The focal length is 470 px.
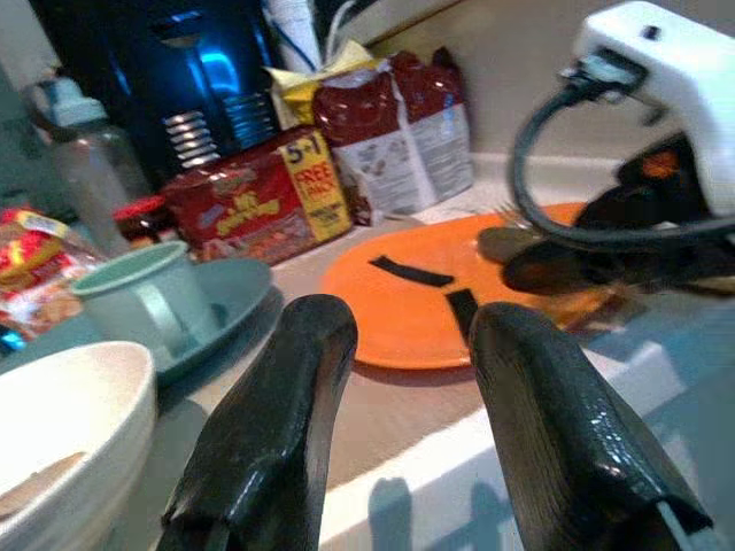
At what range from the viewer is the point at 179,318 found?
31.4cm

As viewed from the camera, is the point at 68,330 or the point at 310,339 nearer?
the point at 310,339

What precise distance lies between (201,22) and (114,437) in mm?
598

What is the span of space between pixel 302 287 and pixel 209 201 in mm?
139

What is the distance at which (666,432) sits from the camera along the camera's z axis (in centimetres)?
26.9

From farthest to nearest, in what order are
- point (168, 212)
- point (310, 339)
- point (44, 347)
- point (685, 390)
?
point (168, 212)
point (44, 347)
point (685, 390)
point (310, 339)

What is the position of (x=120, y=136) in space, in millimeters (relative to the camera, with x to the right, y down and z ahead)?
(-292, -162, 540)

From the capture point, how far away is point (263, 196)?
18.99 inches

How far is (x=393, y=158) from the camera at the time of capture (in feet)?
1.634

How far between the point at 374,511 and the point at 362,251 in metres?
0.252

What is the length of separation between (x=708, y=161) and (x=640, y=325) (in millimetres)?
109

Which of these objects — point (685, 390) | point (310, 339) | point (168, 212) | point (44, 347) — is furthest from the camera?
point (168, 212)

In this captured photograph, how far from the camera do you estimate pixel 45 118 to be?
47.2 centimetres

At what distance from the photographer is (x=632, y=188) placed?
183 millimetres

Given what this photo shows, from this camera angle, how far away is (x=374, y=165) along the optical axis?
49.7 centimetres

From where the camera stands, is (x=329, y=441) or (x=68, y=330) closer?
(x=329, y=441)

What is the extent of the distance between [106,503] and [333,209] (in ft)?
1.233

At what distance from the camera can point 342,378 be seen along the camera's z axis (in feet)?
0.317

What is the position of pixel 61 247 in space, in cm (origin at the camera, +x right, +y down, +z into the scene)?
(-29.7, -2.8, 44.6)

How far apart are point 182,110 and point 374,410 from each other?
53.6 centimetres

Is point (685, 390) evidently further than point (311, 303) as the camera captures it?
Yes

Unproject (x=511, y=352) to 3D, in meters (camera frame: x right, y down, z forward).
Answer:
(0.024, 0.013, 0.080)

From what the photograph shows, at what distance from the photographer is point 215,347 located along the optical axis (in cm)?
32.0
